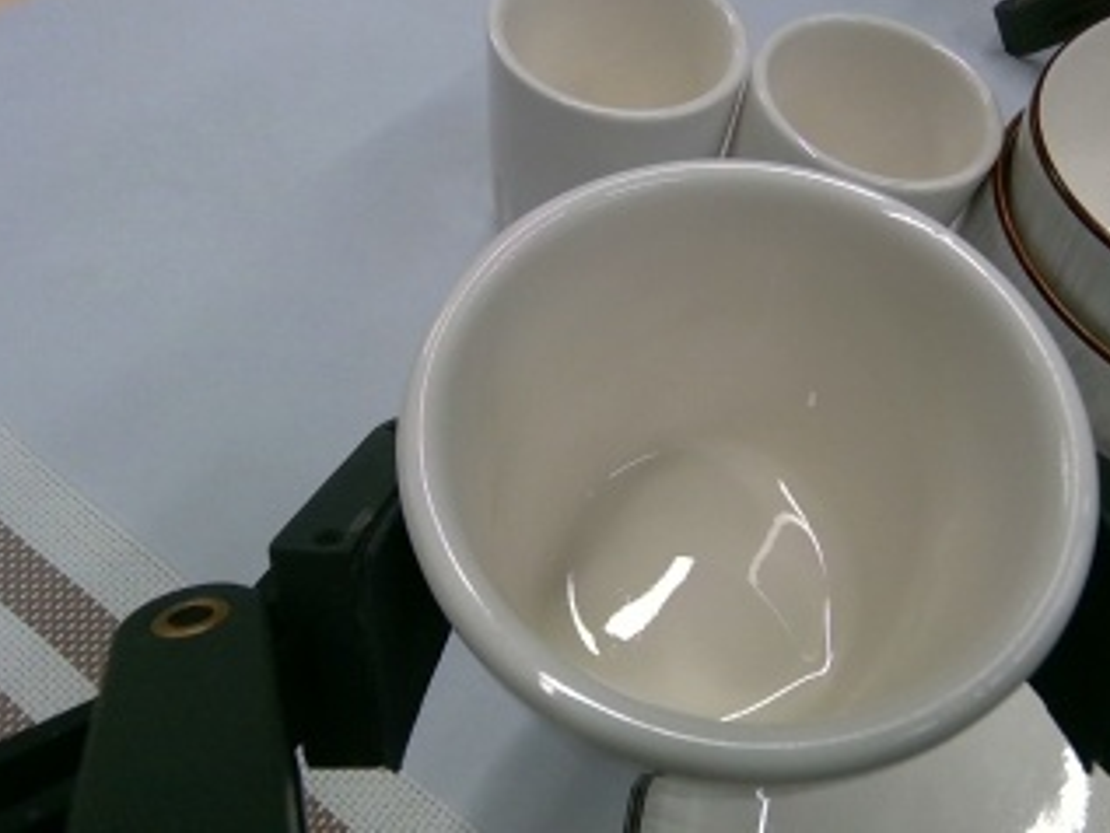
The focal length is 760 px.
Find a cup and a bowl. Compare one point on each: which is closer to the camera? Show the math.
Cup: at (614, 64), depth ≈ 21.6 cm
Bowl: at (751, 474), depth ≈ 11.8 cm
Depths: 11.8 < 21.6
Closer to the camera: bowl
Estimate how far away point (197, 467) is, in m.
0.185
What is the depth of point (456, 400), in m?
0.077
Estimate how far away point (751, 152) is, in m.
0.185
